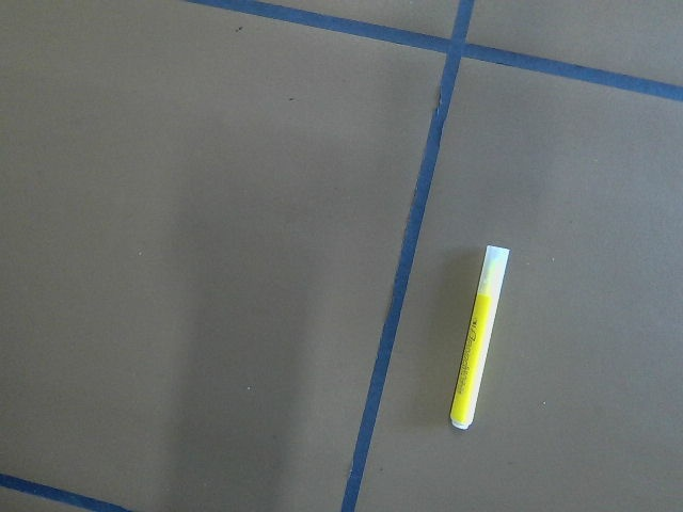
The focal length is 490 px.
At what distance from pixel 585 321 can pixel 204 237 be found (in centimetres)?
28.6

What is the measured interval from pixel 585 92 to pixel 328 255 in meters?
0.218

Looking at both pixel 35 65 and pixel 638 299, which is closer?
pixel 638 299

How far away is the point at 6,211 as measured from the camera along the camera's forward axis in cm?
38.0

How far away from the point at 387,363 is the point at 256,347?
0.099 metres

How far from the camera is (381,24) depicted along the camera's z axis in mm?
359

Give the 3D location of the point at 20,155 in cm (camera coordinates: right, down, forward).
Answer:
(-24.8, -7.6, 37.8)

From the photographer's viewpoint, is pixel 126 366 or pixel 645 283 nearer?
pixel 645 283

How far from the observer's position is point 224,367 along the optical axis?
372mm

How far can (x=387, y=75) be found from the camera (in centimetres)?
36.0

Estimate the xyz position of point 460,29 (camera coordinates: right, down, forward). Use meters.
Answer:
(0.085, -0.162, 0.356)

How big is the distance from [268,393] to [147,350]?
0.098 meters

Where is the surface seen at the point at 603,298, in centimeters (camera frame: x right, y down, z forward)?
(18.7, 3.1, 35.4)

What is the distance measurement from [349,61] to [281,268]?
16.0 cm

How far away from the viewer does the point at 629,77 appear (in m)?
0.349

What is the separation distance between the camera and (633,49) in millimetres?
349

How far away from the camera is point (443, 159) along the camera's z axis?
0.359 m

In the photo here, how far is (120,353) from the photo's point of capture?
37.7 centimetres

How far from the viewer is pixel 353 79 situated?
36.1 centimetres

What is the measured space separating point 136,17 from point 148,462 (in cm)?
33.8
